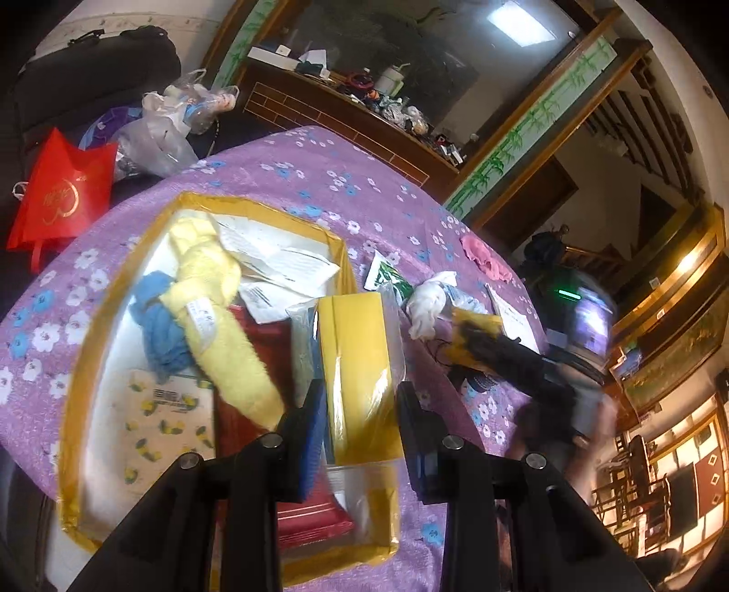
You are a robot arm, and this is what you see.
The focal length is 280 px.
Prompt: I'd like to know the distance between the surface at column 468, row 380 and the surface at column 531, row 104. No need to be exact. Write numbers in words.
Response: One hundred thirty-seven centimetres.

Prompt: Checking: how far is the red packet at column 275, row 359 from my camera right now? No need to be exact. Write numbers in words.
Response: Eighteen centimetres.

